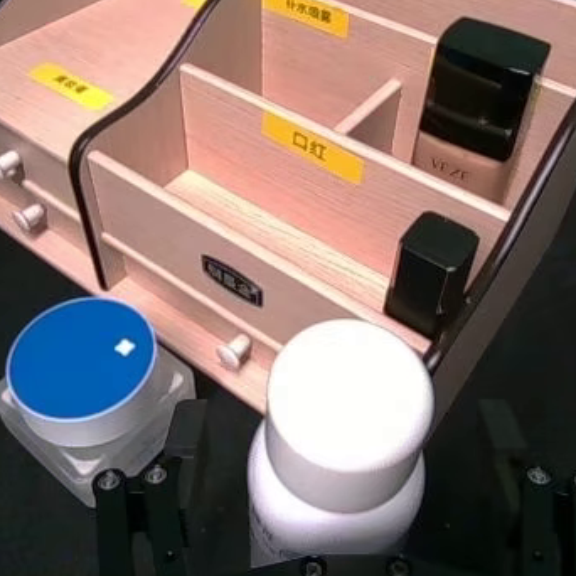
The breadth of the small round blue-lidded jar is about 5.3 cm.
